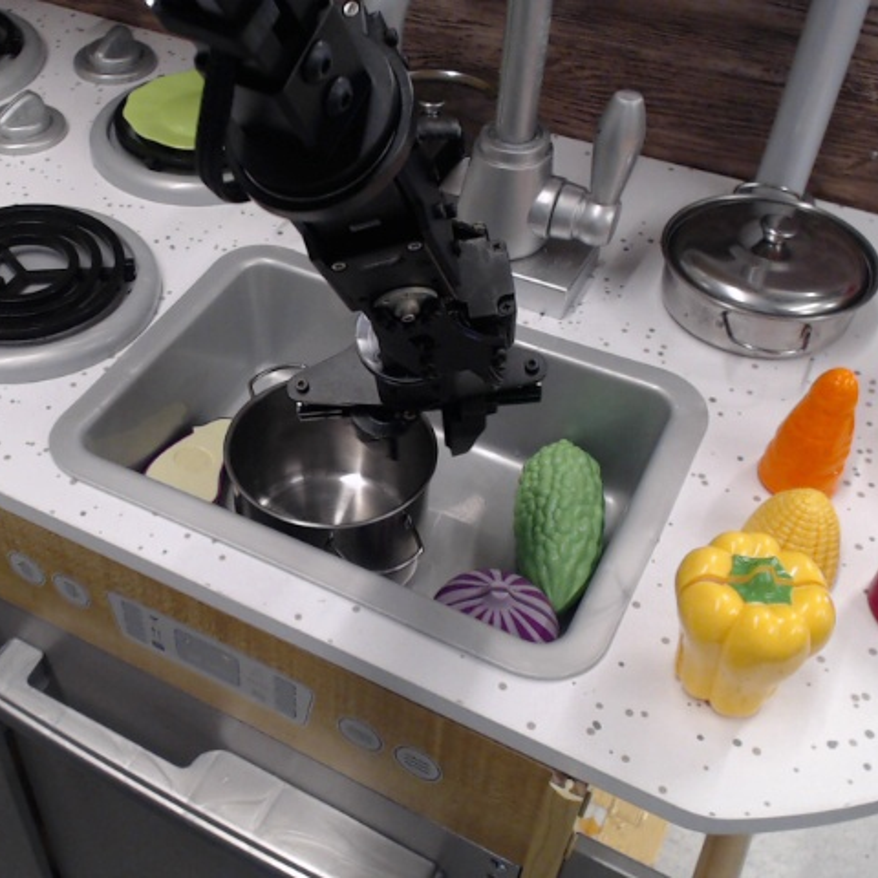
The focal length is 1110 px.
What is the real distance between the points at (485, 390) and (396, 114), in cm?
19.3
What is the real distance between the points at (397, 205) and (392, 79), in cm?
3.8
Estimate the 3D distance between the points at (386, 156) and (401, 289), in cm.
7.2
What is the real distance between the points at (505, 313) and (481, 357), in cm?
1.9
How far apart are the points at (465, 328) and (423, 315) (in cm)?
2.3
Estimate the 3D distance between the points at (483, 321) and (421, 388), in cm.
6.9
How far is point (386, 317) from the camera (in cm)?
34.1
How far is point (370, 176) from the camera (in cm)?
26.8
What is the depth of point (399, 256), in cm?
31.7
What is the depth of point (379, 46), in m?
0.276
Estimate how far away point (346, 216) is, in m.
0.304
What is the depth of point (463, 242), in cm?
38.6
